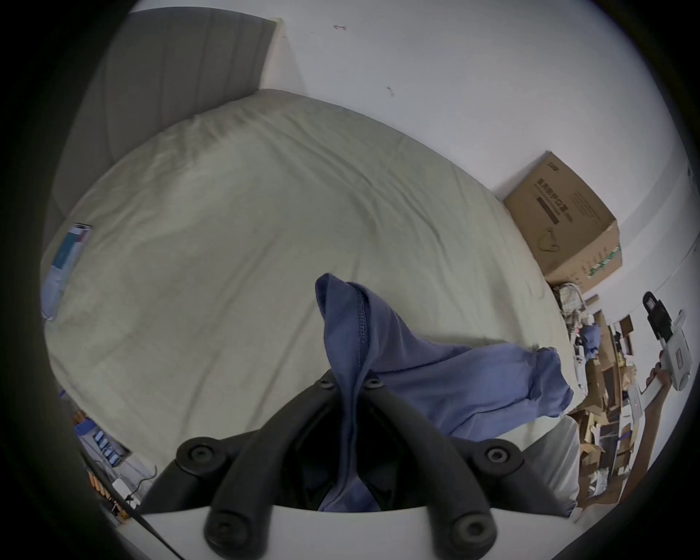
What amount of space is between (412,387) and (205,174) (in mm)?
424

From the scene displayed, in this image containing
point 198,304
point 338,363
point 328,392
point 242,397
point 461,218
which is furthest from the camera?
point 461,218

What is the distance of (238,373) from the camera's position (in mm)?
160

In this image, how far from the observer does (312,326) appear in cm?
21.1

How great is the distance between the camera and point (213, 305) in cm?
18.0

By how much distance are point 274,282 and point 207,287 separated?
0.075 m

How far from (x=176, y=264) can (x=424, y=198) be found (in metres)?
0.508

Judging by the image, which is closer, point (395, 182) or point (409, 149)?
point (395, 182)

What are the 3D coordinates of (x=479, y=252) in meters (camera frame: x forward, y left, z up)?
(0.451, -0.325, 0.072)

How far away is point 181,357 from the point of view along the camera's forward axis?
0.464ft

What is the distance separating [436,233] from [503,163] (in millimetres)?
1008

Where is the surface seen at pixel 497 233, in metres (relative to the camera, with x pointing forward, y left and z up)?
(0.603, -0.524, 0.167)

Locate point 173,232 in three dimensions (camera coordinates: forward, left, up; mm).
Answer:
(194, 224, 61)

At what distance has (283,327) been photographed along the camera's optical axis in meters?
0.198

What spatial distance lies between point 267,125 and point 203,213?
13.86 inches

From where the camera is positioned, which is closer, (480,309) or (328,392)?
(328,392)

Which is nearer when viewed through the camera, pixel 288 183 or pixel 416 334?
pixel 416 334

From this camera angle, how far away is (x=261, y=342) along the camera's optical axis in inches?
7.18

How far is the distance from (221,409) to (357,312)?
15.3cm

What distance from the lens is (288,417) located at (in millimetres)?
63

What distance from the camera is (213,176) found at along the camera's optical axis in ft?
0.848

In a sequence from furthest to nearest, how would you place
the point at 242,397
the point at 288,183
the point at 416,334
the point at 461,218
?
the point at 461,218, the point at 288,183, the point at 416,334, the point at 242,397

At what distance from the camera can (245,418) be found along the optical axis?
14.2 cm
